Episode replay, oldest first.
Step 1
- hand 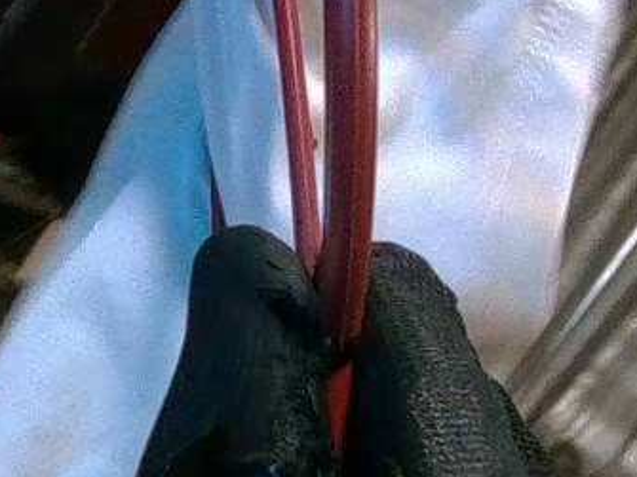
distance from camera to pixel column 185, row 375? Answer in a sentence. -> By my estimate, pixel column 185, row 375 is 6.7 cm from the camera.
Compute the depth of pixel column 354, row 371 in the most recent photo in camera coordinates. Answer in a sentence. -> The range from the camera to pixel column 354, row 371 in the most recent photo is 7.4 cm.
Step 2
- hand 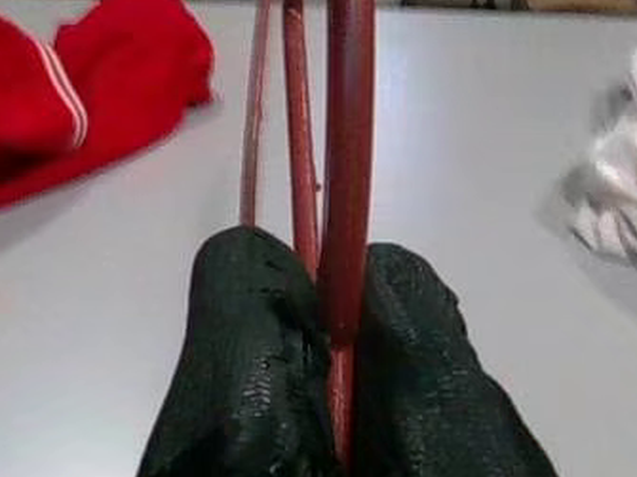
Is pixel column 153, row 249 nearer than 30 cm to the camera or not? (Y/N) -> N
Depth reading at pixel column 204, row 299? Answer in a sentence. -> Measured from the camera, pixel column 204, row 299 is 7.6 cm away.
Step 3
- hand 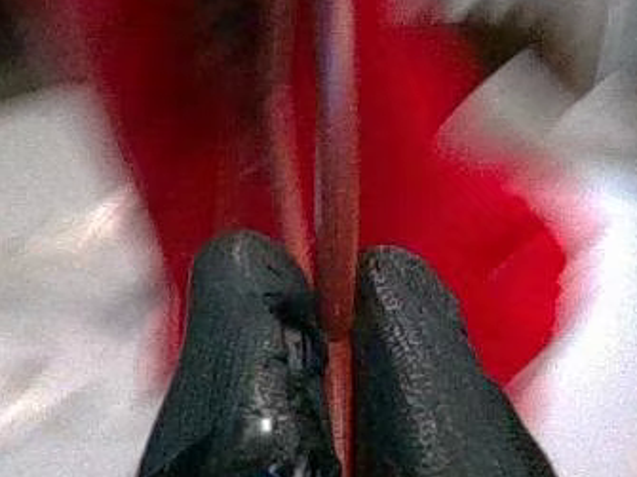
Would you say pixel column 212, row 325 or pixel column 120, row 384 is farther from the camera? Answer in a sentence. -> For pixel column 212, row 325 versus pixel column 120, row 384, the deeper object is pixel column 120, row 384.
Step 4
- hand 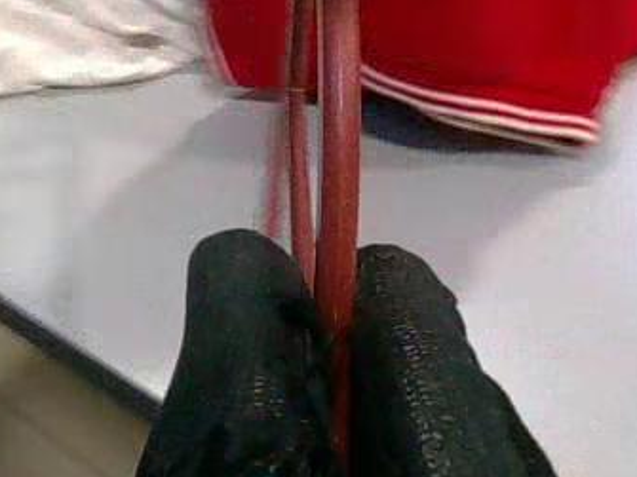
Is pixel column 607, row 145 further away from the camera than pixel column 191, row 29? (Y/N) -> N
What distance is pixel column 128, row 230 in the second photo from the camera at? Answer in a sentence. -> The z-distance from the camera to pixel column 128, row 230 in the second photo is 38.7 cm.
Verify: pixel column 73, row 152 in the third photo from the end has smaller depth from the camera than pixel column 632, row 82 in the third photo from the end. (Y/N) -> Y
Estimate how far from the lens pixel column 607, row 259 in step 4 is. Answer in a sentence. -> Pixel column 607, row 259 in step 4 appears at a camera distance of 28.9 cm.
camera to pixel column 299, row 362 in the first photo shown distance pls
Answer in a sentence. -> Pixel column 299, row 362 in the first photo shown appears at a camera distance of 6.7 cm.
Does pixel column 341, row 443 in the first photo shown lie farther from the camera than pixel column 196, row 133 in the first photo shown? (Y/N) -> N
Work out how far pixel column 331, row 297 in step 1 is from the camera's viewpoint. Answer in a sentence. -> Looking through the camera, pixel column 331, row 297 in step 1 is about 7.5 cm away.
